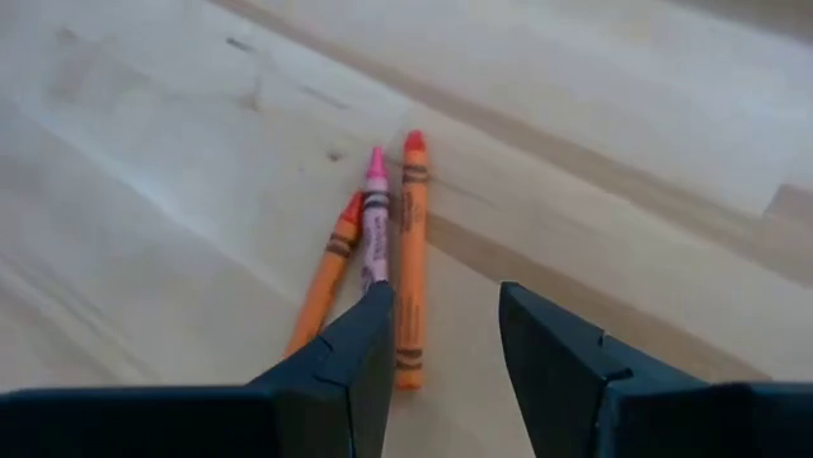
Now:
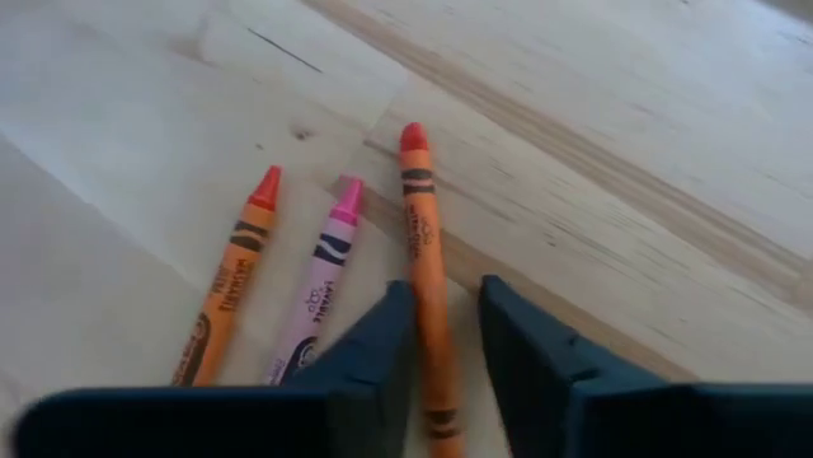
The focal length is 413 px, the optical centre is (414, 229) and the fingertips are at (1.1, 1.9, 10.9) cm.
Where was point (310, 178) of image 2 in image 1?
[341, 190]
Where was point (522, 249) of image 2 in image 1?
[513, 231]
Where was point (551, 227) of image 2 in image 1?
[537, 211]
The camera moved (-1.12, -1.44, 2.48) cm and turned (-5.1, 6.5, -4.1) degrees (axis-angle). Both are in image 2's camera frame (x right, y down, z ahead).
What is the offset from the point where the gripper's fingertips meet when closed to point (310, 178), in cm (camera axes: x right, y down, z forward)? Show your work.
Match in image 1: (341, 190)
Lens distortion: small
With the camera's turn undone = (341, 190) rotated by (5.1, -6.5, 4.1) degrees = (295, 144)
Disparity in y = 144 - 178 = -34 px
Pixels from centre = 144 - 229 = -85 px
Depth = (focal length * move down - pixels from centre * move ahead) / disparity = (413 * (-1.44) - (-85) * 2.48) / (-34) = (-594.72 - (-210.8)) / (-34) = -383.92 / (-34) = 11.3 cm
Right of the camera = (x - centre x) * depth / focal length = (310 - 414) * 11.3 / 413 = -2.8 cm
Down from the camera = (y - centre y) * depth / focal length = (178 - 229) * 11.3 / 413 = -1.4 cm
Offset = (right, down, depth) - fingertips = (-2.8, -1.4, 11.3) - (1.1, 1.9, 10.9) = (-3.9, -3.3, 0.4) cm
Between the fingers? no
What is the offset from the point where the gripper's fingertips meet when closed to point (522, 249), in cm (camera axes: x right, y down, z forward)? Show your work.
Match in image 1: (513, 231)
Lens distortion: small
With the camera's turn undone = (513, 231) rotated by (5.1, -6.5, 4.1) degrees = (466, 200)
Disparity in x = 466 - 522 = -56 px
Pixels from centre = 466 - 414 = 52 px
Depth = (focal length * move right - pixels from centre * move ahead) / disparity = (413 * (-1.12) - 52 * 2.48) / (-56) = (-462.56 - 128.96) / (-56) = -591.52 / (-56) = 10.6 cm
Right of the camera = (x - centre x) * depth / focal length = (522 - 414) * 10.6 / 413 = 2.8 cm
Down from the camera = (y - centre y) * depth / focal length = (249 - 229) * 10.6 / 413 = 0.5 cm
Offset = (right, down, depth) - fingertips = (2.8, 0.5, 10.6) - (1.1, 1.9, 10.9) = (1.7, -1.4, -0.3) cm
Between the fingers? maybe
